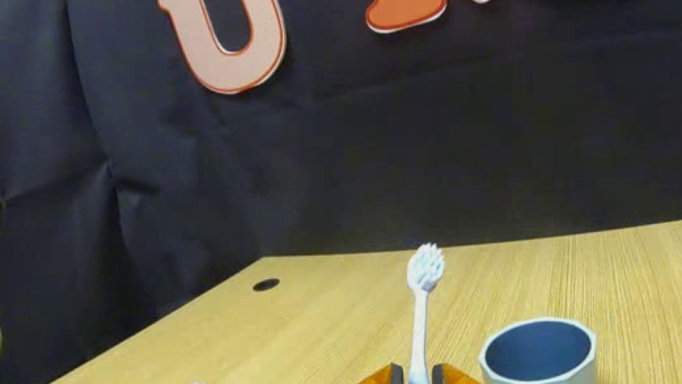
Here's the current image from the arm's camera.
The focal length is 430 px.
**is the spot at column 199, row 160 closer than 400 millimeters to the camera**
No

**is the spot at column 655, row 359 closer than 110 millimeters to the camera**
No

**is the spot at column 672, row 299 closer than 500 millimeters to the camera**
Yes

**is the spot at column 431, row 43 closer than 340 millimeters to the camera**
No

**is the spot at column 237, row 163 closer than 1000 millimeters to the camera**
Yes

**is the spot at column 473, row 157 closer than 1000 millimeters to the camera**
Yes

